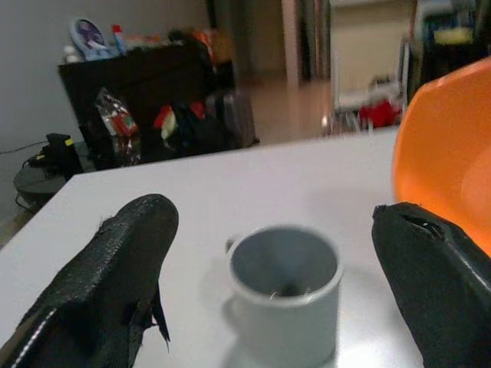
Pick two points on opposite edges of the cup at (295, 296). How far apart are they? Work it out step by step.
Real span ≈ 6.8 cm
Edge pixels: (235, 296), (337, 296)
Span in the image = 337 − 235 = 102 px
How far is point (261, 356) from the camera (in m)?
0.233
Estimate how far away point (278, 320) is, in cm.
20.4
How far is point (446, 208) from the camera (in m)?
0.225
